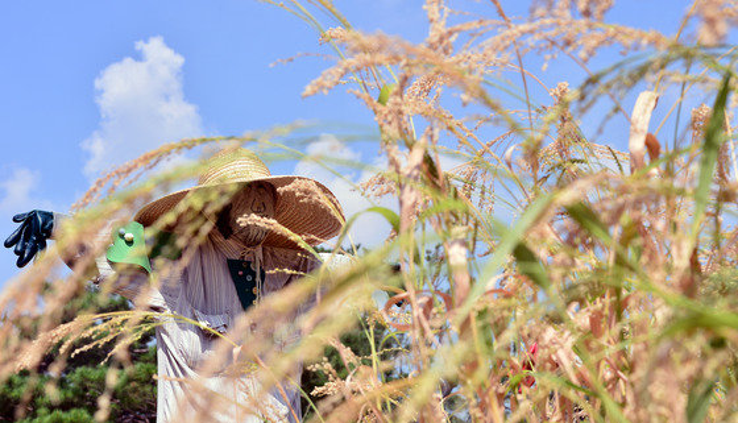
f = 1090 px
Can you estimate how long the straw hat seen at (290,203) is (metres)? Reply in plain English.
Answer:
About 0.40 m.
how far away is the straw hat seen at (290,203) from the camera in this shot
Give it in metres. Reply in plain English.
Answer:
About 2.31 m from the camera.
